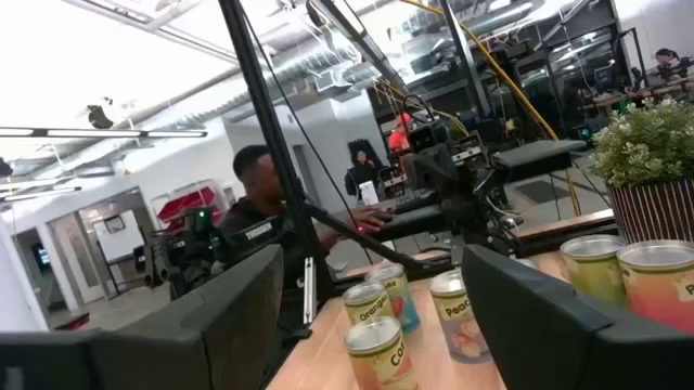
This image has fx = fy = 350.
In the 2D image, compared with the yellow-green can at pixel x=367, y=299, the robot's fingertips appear higher.
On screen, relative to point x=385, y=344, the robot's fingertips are higher.
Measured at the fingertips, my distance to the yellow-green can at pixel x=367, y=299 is 40.7 cm.
